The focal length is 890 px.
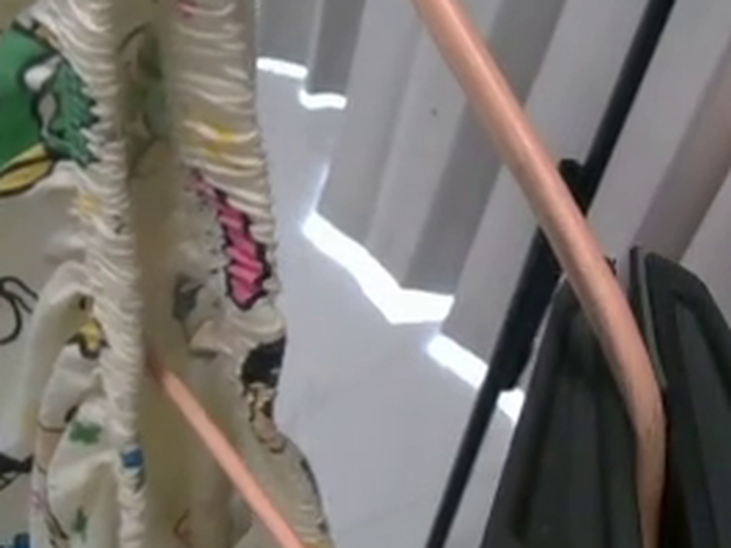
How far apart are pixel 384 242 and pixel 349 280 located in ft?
0.325

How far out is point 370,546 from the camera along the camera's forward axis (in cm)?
131.8

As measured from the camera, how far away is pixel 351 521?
1345 mm

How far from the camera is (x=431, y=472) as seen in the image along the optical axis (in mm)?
1430

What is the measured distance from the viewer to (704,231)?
1161 millimetres

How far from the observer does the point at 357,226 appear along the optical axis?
5.877ft

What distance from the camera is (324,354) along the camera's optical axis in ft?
5.256

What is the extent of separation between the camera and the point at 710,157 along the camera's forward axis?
44.92 inches

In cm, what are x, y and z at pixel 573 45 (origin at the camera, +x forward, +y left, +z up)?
(128.7, -30.6, 33.7)

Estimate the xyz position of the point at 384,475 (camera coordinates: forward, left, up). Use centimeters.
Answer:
(142.3, -3.3, -32.1)

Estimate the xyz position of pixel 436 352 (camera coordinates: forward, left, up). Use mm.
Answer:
(1640, -133, -144)

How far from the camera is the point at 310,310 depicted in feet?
5.512

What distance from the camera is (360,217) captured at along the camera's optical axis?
1775mm
